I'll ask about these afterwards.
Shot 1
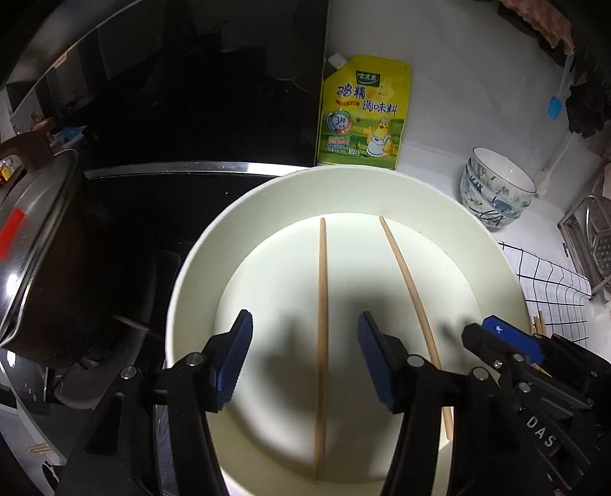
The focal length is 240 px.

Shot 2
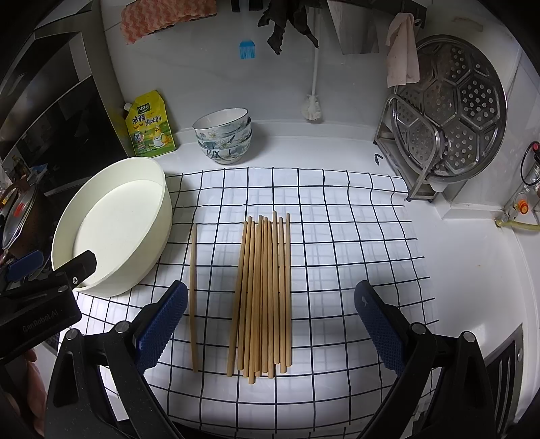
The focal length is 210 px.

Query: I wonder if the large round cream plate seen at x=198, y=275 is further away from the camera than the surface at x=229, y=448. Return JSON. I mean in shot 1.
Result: {"result": true}
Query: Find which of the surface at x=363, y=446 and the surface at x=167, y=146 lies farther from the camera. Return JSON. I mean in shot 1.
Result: {"result": "surface at x=167, y=146"}
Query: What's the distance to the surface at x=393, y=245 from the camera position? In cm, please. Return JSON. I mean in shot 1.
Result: {"result_cm": 23.0}
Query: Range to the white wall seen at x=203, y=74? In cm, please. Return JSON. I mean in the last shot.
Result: {"result_cm": 35.5}
